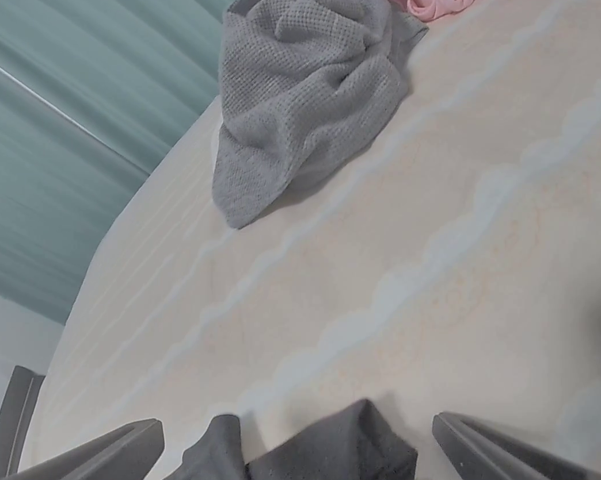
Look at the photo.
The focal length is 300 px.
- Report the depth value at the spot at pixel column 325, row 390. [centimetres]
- Approx. 11 cm.
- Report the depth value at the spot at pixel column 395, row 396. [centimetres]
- Approx. 9 cm.
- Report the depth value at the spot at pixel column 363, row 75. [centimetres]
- Approx. 17 cm.
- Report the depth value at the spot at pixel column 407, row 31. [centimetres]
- Approx. 23 cm.
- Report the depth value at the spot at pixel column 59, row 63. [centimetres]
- Approx. 102 cm.
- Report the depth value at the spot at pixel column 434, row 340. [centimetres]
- Approx. 9 cm.
